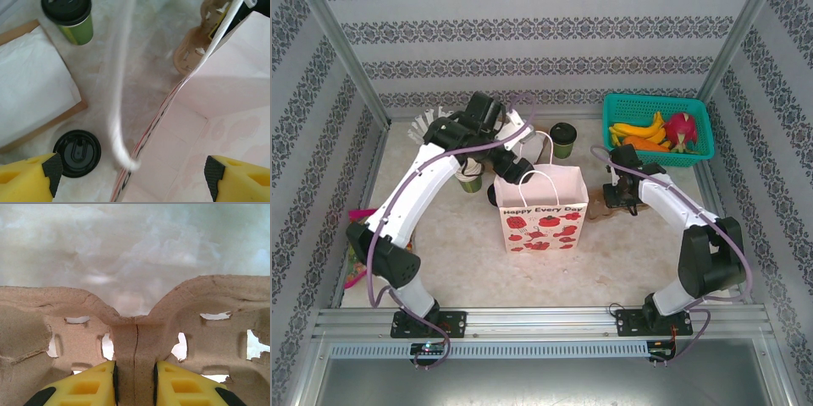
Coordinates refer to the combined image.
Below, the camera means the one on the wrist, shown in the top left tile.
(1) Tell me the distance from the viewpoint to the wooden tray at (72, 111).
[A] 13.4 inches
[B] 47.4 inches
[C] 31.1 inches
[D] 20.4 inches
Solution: [A] 13.4 inches
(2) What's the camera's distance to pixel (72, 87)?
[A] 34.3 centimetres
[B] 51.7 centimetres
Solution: [A] 34.3 centimetres
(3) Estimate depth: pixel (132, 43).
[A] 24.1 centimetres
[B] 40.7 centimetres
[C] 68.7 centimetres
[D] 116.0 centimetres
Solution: [B] 40.7 centimetres
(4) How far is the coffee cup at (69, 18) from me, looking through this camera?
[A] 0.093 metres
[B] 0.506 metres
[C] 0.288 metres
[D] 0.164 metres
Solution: [C] 0.288 metres
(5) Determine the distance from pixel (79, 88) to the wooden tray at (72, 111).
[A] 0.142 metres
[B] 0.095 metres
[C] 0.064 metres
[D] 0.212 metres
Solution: [C] 0.064 metres
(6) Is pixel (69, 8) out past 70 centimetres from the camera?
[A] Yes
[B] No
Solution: [B] No
